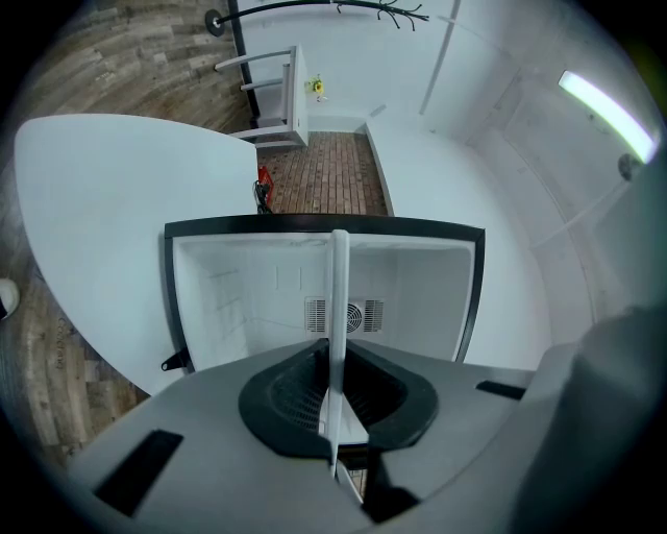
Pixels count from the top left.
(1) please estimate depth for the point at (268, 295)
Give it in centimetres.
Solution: About 36.7 centimetres from the camera.
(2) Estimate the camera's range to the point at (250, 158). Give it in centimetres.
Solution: About 42.0 centimetres.
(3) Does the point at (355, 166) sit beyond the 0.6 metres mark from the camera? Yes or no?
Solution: yes
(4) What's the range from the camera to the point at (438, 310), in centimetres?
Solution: Depth: 22.6 centimetres.
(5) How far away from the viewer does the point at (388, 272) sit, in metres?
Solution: I'd say 0.370 metres.
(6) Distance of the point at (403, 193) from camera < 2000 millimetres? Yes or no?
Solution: yes
